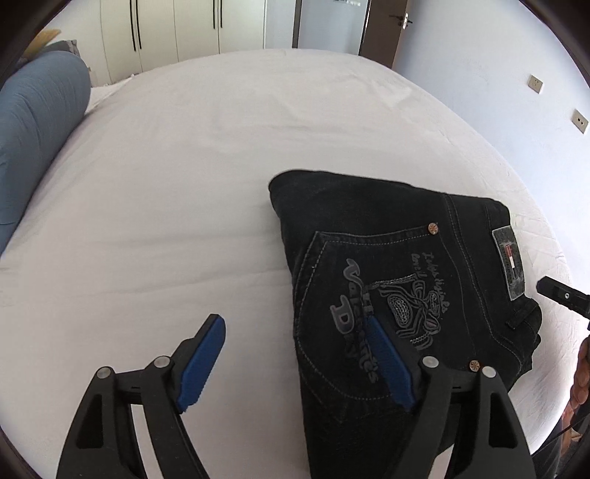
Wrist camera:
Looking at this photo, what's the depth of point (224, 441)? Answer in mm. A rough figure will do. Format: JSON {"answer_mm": 115}
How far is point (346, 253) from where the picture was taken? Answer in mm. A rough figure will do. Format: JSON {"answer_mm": 151}
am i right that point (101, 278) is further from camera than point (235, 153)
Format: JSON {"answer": false}
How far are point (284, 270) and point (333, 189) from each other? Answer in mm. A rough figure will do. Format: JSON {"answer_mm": 80}
